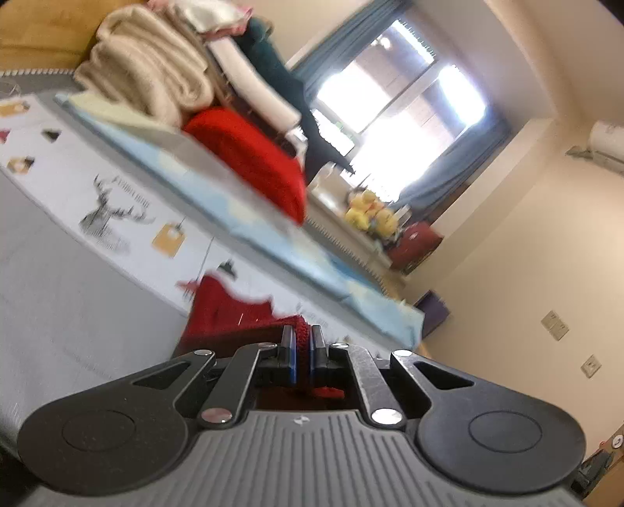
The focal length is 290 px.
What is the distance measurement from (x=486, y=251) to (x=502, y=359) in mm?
773

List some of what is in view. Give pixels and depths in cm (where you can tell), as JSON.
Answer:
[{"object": "red ribbed knit garment", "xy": [229, 312]}, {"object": "light blue sheet", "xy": [273, 230], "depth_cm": 104.8}, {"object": "grey bed cover", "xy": [58, 312], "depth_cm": 28.5}]

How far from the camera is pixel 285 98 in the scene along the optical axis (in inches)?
40.89

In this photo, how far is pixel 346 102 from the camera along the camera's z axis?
84.46 inches

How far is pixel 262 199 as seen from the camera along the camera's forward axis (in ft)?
3.331

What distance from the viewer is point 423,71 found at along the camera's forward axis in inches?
77.51

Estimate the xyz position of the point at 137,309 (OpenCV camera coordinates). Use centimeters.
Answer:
(-26.7, 7.8, 41.0)

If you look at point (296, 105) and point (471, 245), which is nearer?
point (296, 105)

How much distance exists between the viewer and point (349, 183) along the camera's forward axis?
2420 mm

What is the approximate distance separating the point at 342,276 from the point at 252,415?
119.9cm

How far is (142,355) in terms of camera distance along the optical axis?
356mm

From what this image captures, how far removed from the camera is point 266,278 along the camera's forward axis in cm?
81.6

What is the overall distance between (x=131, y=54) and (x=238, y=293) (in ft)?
3.006

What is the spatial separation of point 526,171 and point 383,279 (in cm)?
130.5

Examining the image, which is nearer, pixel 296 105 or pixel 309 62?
pixel 296 105

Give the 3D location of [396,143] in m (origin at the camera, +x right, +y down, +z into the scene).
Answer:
(0.812, -1.021, 2.297)

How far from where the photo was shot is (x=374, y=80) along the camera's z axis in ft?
6.685

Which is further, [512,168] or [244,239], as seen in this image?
[512,168]
